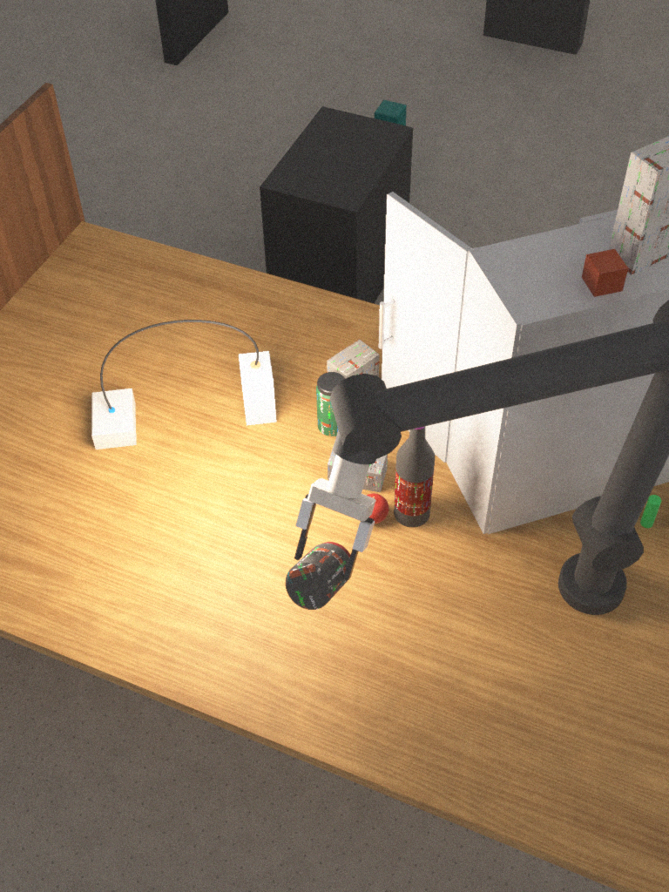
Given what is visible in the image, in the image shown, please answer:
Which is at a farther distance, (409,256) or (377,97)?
(377,97)

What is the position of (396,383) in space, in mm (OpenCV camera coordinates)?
(135, -135, 2350)

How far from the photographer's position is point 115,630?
2.10 m

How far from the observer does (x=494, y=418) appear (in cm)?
199.9

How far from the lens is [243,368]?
2.35m

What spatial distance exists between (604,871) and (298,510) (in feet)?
3.00

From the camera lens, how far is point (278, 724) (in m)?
1.97

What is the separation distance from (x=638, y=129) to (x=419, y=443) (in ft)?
9.51

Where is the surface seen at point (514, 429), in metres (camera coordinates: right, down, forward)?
(0.330, -0.031, 1.992)

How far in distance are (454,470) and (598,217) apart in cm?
62.9

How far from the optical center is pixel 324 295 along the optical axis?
271.1 centimetres

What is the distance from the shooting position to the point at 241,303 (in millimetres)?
2697

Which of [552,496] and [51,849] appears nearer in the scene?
[552,496]

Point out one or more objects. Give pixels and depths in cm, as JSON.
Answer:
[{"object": "cylinder", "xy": [651, 511], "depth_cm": 219.9}, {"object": "bottle", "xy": [414, 480], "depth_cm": 213.0}]

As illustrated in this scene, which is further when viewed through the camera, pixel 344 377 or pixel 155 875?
pixel 155 875

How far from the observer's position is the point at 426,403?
5.695ft

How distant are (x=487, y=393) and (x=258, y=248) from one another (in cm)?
242.3

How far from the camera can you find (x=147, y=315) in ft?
8.77
